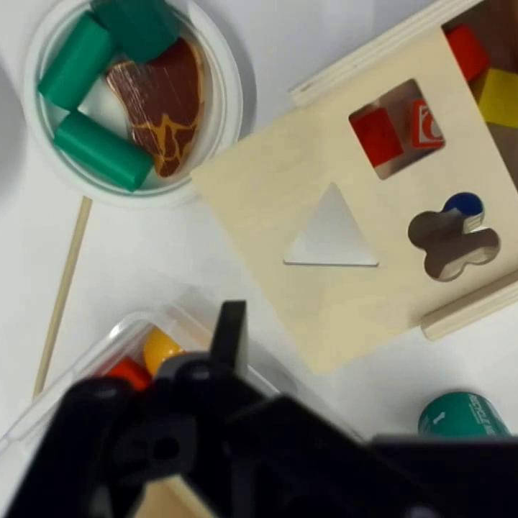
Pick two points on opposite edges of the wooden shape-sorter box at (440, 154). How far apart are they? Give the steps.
True size ≈ 14.4 cm
Edge pixels: (384, 35), (511, 302)
Apparent size = √((511 − 384)² + (302 − 35)²) = 296 px
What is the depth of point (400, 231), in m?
0.26
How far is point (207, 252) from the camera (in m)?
0.41
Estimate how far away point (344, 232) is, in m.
0.40
